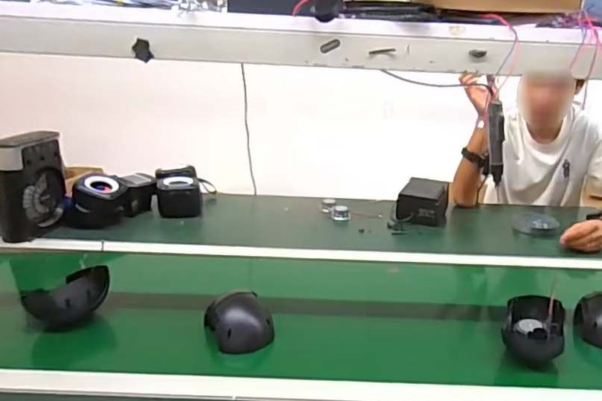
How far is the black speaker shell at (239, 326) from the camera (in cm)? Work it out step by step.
Opposite edges: (203, 323), (273, 323)
Real size ≈ 11.5 cm
Size in the image = 273 − 203 = 70 px
Focal length ≈ 500 px
Distance from the camera = focal length × real size ÷ size in the image = 500 × 11.5 ÷ 70 = 82.1 cm
